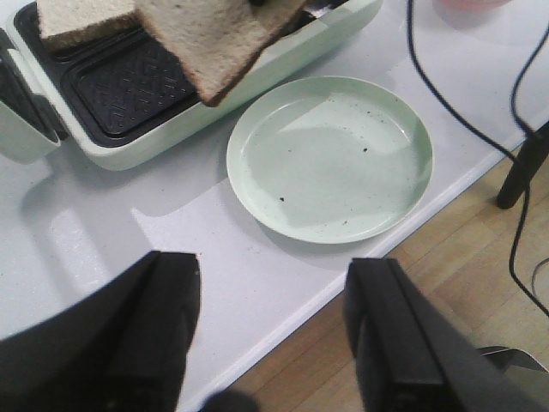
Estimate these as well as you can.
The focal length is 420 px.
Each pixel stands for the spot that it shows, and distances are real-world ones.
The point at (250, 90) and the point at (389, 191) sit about 159 millimetres from each other.
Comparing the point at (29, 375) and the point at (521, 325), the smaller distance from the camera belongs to the point at (29, 375).
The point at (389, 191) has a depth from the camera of 369 millimetres.
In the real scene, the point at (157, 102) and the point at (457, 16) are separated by 354 millimetres, point to point.
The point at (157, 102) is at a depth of 378 millimetres.
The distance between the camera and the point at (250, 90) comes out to 398 millimetres.
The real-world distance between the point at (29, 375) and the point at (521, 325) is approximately 1189 millimetres.
